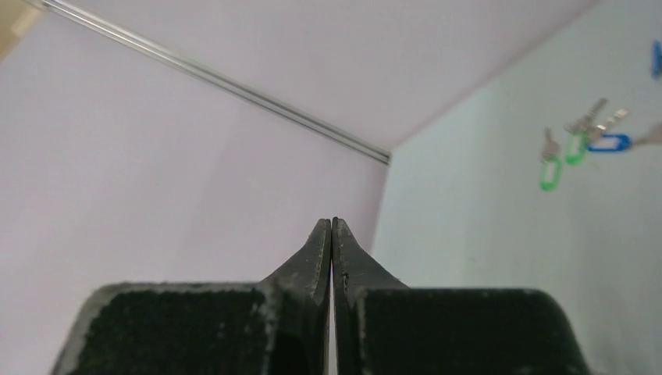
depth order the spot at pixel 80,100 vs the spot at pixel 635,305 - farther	the spot at pixel 80,100
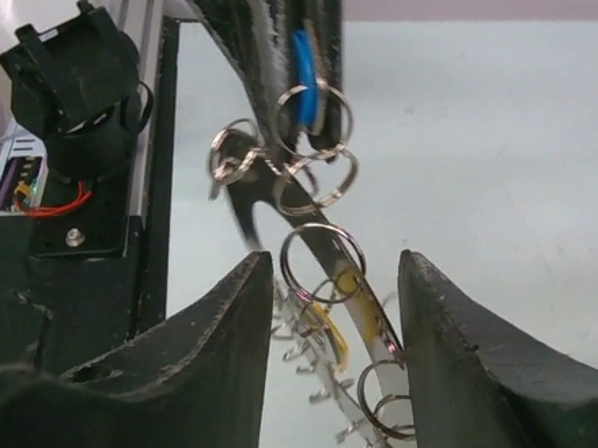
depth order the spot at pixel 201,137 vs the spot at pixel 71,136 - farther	the spot at pixel 201,137
